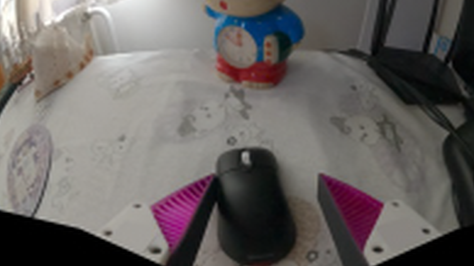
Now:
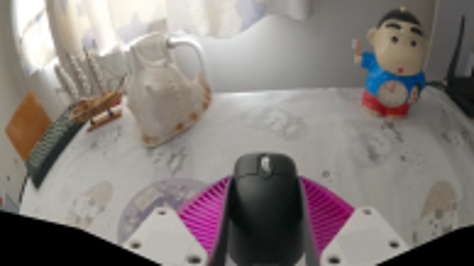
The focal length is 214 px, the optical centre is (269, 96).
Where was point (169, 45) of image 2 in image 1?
[88, 15]
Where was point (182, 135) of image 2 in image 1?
[56, 90]
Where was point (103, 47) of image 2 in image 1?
[45, 19]
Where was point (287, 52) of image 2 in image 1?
[185, 18]
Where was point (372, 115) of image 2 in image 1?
[222, 80]
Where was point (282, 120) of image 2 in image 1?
[124, 79]
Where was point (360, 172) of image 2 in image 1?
[157, 145]
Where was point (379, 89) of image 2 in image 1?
[221, 40]
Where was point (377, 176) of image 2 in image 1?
[175, 157]
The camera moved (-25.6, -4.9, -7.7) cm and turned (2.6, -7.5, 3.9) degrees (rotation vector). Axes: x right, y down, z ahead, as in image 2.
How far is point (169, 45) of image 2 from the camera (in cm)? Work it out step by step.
Same point in image 1: (88, 15)
Lens distortion: too large to triangulate
Depth by eye ≈ 66.1 cm
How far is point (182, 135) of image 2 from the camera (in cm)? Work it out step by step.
Same point in image 1: (56, 90)
Lens distortion: too large to triangulate
Depth by eye ≈ 42.5 cm
